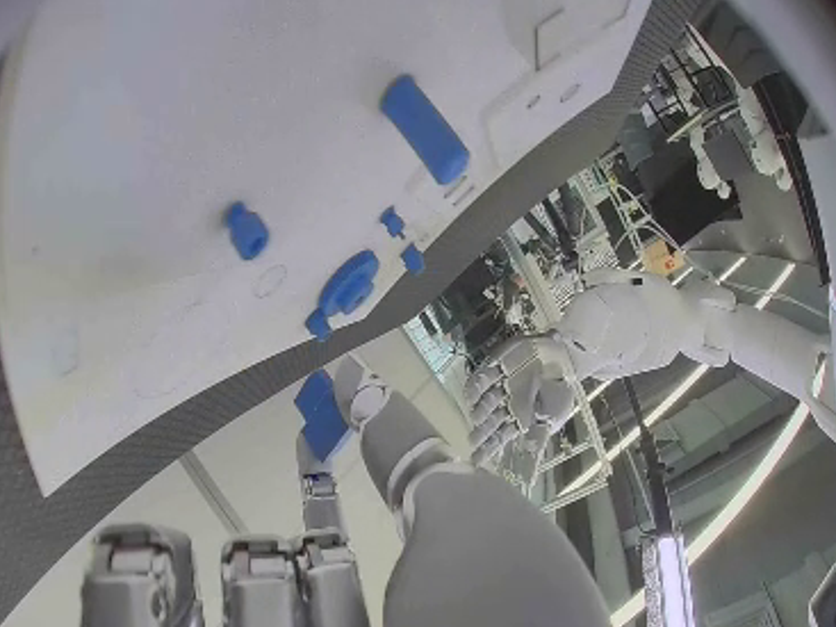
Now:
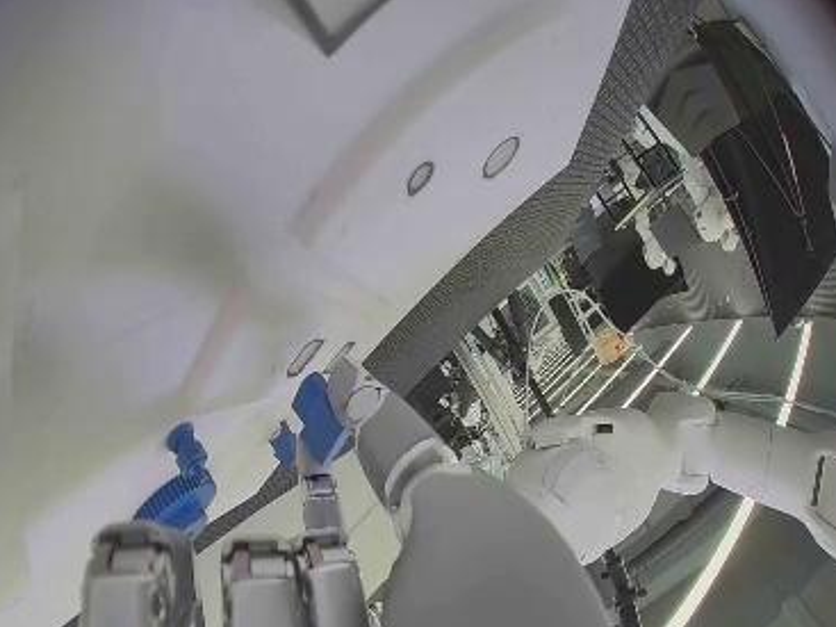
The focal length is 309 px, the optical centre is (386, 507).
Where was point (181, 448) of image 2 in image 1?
[387, 223]
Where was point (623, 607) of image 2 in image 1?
[652, 480]
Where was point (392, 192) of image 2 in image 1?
[517, 109]
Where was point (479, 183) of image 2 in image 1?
[555, 107]
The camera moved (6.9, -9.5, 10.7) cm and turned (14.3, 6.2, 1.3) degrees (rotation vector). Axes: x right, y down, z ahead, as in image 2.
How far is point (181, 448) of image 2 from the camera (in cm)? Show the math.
Same point in image 1: (387, 223)
Lens distortion: too large to triangulate
Depth ≈ 12.3 cm
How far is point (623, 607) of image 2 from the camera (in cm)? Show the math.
Same point in image 1: (652, 480)
Lens distortion: too large to triangulate
Depth ≈ 57.7 cm
